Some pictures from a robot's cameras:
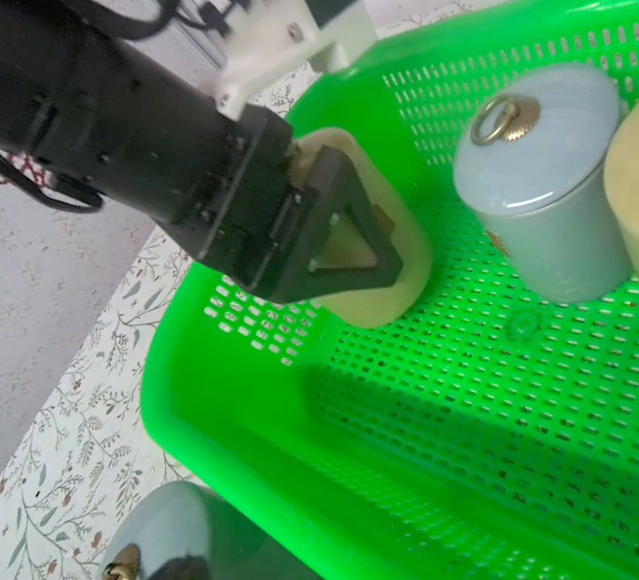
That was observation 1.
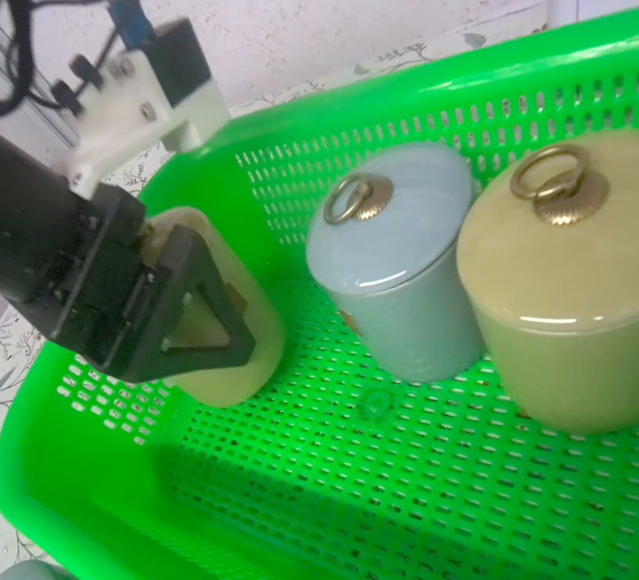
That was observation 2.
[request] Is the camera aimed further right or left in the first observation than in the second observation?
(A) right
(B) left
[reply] B
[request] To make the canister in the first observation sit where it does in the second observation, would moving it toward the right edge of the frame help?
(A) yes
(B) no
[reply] B
